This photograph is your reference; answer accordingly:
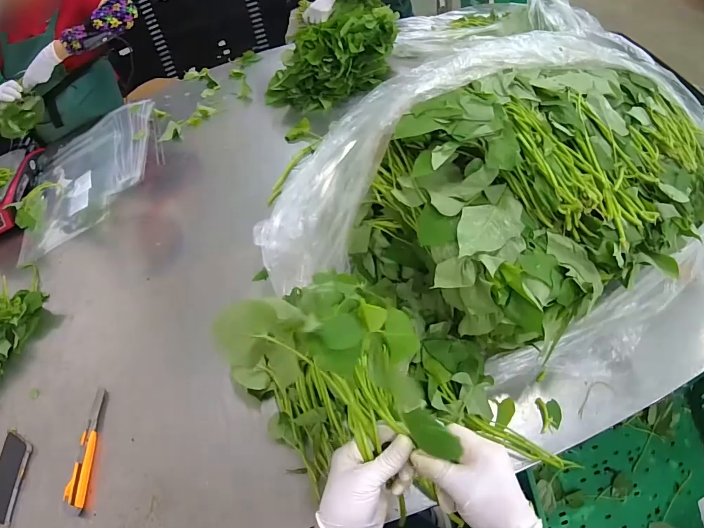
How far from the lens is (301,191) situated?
62.8 cm

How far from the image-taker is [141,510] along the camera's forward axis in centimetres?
46.9

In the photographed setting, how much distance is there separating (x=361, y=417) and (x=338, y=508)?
0.08 m

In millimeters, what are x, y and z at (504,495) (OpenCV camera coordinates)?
(116, 174, 277)

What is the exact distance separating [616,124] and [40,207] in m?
1.36

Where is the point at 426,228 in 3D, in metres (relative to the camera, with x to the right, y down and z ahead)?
(0.087, -0.042, 0.497)

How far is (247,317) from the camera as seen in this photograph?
33.6 centimetres

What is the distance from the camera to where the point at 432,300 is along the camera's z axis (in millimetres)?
581

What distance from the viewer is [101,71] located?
3.730 feet

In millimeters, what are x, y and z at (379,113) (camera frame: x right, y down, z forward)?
(35, -203, 552)

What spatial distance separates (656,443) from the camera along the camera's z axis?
0.79 m

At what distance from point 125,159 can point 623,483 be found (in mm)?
1463

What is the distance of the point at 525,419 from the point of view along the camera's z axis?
0.49 meters

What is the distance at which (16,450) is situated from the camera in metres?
0.53

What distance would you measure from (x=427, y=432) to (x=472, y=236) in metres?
0.23

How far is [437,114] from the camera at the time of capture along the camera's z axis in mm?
498

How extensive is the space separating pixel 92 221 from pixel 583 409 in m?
1.04

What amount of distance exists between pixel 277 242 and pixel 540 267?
359 mm
